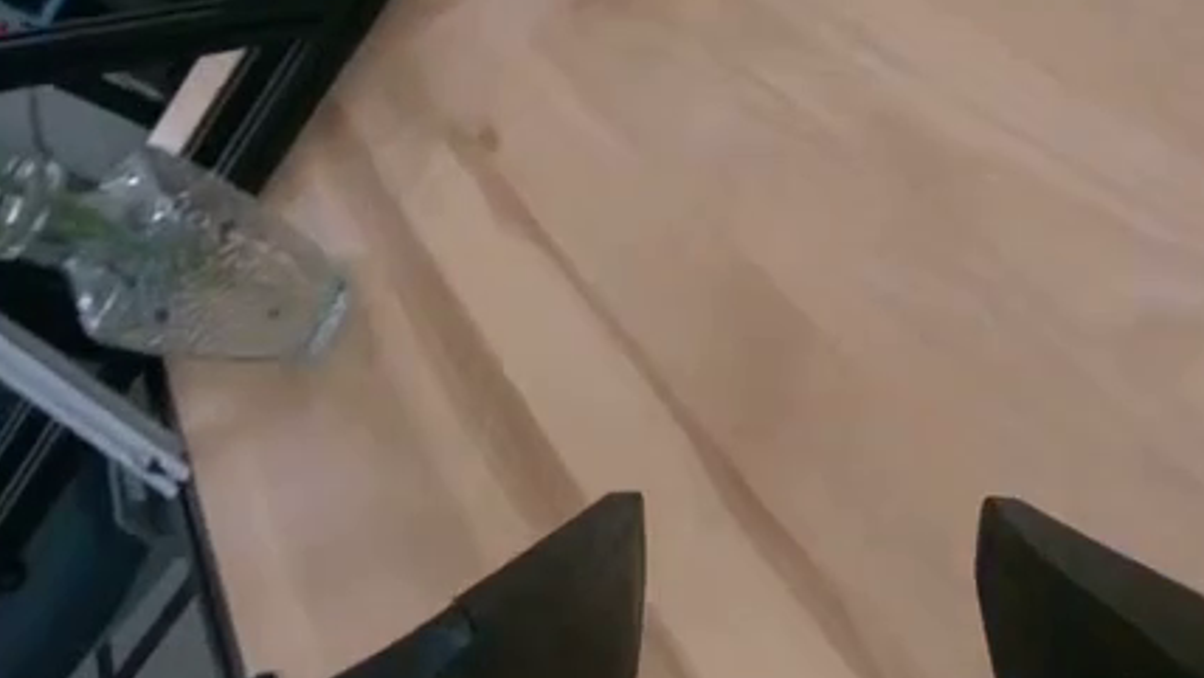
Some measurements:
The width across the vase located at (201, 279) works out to 80 mm.
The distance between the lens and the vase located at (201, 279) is 368 mm.
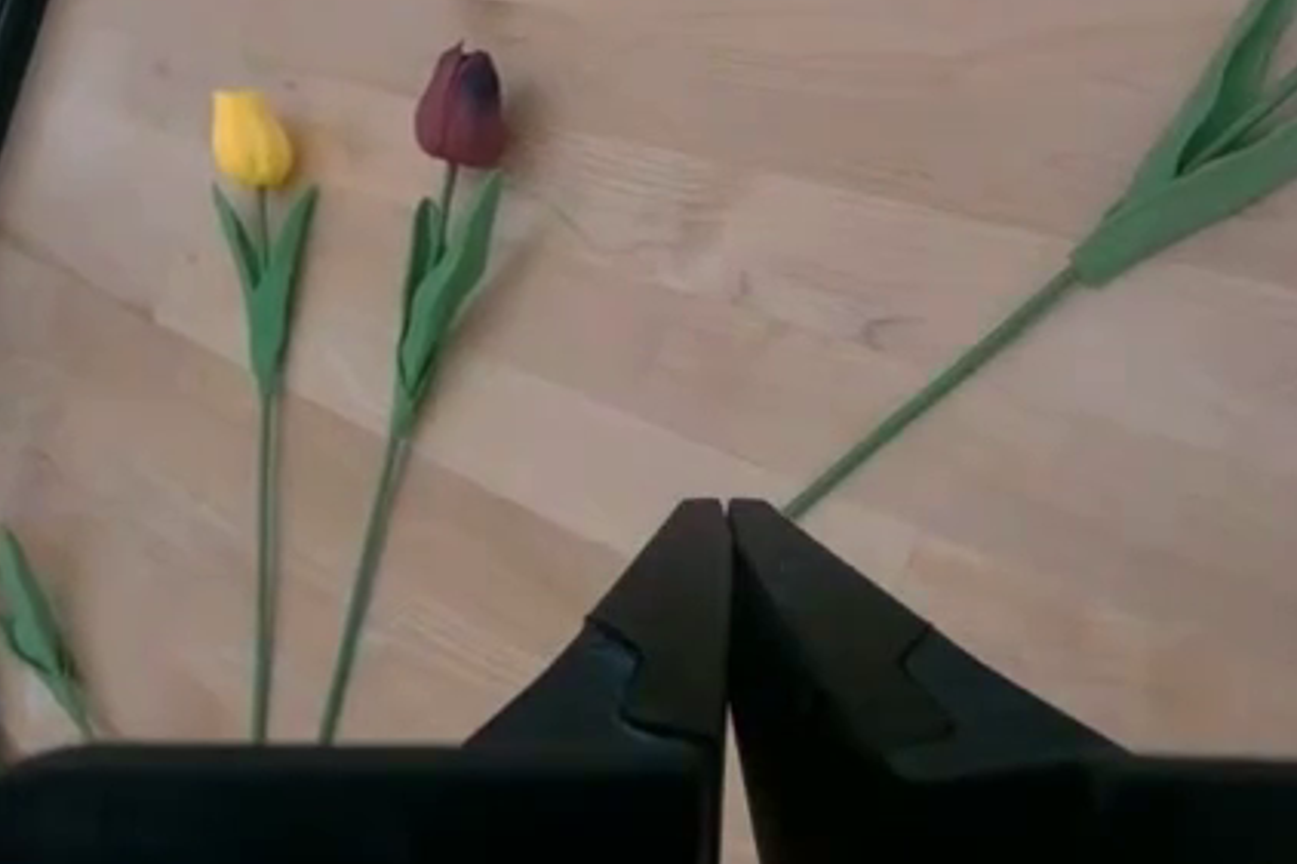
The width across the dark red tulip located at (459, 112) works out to 31 mm.
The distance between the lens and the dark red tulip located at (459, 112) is 377 mm.
